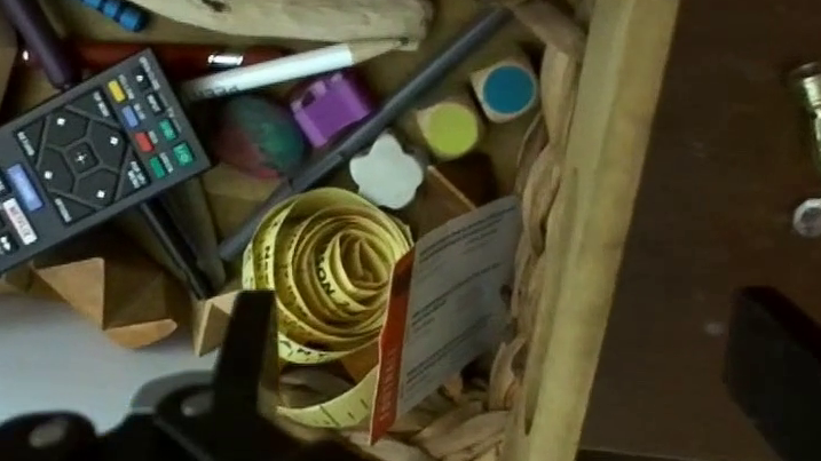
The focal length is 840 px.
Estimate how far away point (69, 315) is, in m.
0.345
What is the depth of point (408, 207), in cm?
29.7
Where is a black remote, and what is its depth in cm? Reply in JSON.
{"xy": [92, 155], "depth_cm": 29.0}
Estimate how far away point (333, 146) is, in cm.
29.6
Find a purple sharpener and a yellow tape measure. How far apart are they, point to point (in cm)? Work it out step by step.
Purple sharpener: at (330, 103), depth ≈ 28.6 cm
Yellow tape measure: at (325, 249), depth ≈ 29.5 cm
Difference across the image ≈ 5.1 cm
Depth difference = 29.5 - 28.6 = 0.9 cm
Straight-line distance = √(difference across the image² + depth difference²) = √(5.1² + 0.9²) = 5.2 cm
